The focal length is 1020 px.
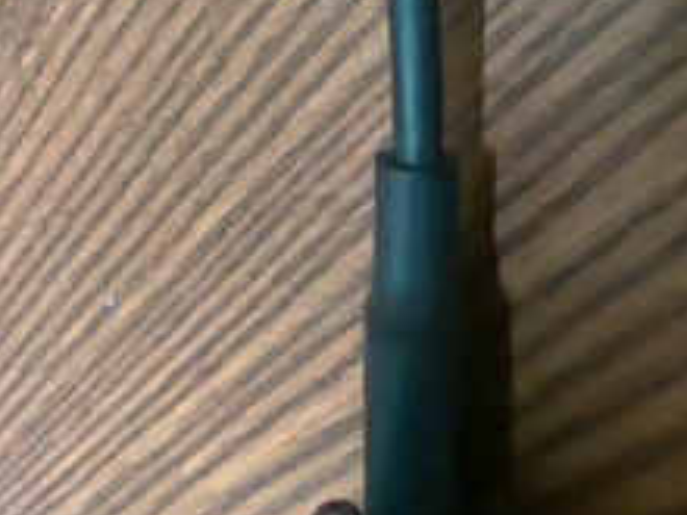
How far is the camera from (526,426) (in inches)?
3.57

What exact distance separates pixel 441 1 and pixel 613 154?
0.019 metres

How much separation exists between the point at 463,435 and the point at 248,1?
0.046 meters

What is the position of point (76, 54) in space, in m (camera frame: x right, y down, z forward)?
(-0.030, -0.023, 0.116)

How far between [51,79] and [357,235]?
0.149ft

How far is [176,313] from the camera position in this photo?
0.119 m

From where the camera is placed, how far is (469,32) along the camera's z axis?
8.3cm

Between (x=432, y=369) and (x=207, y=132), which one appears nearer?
(x=432, y=369)

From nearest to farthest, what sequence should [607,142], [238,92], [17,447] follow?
[607,142] < [238,92] < [17,447]

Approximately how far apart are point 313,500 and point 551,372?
0.038m

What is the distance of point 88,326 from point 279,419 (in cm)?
3.2

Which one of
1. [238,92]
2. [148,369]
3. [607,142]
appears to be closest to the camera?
[607,142]

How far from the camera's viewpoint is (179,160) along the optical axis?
4.36 inches

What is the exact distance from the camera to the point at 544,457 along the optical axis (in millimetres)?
90

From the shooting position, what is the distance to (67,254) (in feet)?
0.424

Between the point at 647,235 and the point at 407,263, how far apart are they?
1.9 centimetres

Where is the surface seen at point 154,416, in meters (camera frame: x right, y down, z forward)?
(-0.023, 0.019, 0.128)

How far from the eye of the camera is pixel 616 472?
8.6 centimetres

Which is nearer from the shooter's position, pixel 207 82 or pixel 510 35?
pixel 510 35

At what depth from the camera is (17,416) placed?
0.489 feet

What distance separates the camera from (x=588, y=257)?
0.083m

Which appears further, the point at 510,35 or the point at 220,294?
the point at 220,294

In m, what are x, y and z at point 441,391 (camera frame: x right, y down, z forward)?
(0.008, 0.011, 0.085)
